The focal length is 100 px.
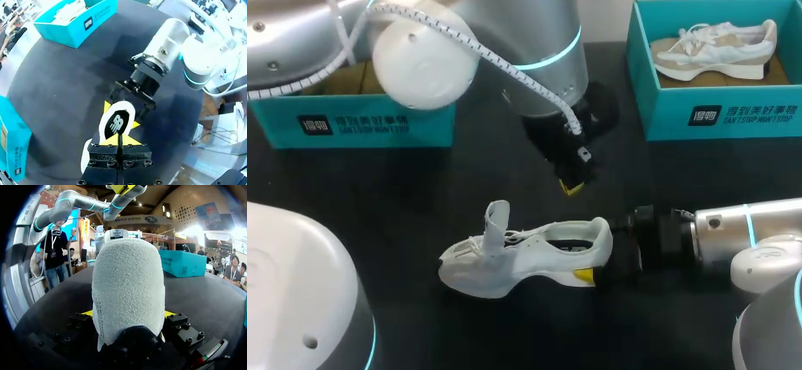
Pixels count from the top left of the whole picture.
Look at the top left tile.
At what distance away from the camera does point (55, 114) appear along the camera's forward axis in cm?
29.5

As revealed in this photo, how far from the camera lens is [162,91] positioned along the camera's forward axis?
365 millimetres

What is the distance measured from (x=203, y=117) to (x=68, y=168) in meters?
1.506

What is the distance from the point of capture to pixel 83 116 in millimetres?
309

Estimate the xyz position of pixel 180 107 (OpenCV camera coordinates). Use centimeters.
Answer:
(23.8, 6.0, 36.1)

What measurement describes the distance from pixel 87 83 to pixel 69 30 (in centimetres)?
21.1

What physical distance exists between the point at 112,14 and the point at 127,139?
24.30 inches

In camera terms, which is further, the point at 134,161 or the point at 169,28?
the point at 169,28

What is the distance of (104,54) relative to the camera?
375mm

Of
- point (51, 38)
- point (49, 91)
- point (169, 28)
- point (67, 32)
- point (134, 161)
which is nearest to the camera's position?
point (134, 161)

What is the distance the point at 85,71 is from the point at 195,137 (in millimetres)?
1125

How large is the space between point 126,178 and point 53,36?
54.0 centimetres

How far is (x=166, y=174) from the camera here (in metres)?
0.282

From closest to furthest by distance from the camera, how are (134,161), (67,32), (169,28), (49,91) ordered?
(134,161), (169,28), (67,32), (49,91)

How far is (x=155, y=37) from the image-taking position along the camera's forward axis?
238 mm

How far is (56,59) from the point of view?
0.346 metres

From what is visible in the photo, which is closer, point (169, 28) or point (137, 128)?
point (169, 28)

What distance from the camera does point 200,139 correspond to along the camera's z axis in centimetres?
74.3

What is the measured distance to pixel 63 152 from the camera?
26.3 cm

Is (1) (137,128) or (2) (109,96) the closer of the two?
(2) (109,96)

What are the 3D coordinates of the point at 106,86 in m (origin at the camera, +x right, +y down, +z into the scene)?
(-0.059, -0.020, 0.344)

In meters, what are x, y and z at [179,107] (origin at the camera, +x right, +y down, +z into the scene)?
(0.230, 0.058, 0.361)

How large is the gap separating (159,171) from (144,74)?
0.377 m
